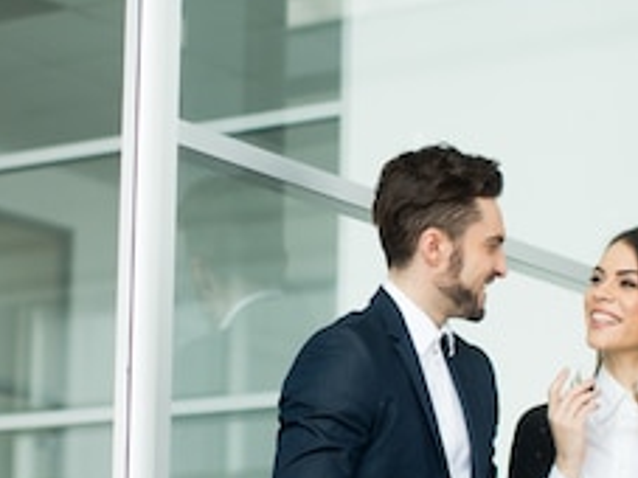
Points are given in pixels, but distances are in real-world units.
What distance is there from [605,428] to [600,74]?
156cm

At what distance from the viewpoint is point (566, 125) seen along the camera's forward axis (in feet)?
16.2

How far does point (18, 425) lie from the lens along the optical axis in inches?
287

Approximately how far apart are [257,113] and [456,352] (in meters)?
0.62

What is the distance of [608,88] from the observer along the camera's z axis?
17.0ft

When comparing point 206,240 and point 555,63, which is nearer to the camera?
point 206,240

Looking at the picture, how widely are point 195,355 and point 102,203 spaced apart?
4.40 meters

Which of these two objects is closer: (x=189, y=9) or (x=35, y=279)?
(x=189, y=9)

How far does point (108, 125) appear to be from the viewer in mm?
7732

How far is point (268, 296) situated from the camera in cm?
388

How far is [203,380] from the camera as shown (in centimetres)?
375

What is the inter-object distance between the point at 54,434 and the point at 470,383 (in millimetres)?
5486

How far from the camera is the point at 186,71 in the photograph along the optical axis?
12.4ft

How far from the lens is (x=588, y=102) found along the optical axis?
507 cm

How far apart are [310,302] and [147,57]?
0.58m

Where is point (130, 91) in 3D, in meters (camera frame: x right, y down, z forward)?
(-0.31, -0.25, 3.70)

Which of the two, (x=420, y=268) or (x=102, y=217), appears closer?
(x=420, y=268)

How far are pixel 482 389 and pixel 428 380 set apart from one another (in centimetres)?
14

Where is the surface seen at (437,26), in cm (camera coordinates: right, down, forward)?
(25, -44, 465)

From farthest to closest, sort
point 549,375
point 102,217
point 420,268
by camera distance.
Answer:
point 102,217, point 549,375, point 420,268

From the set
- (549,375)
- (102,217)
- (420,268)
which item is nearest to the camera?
(420,268)

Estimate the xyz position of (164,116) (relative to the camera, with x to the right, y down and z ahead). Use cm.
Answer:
(-25, -20, 366)

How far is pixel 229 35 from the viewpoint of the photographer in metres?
3.95
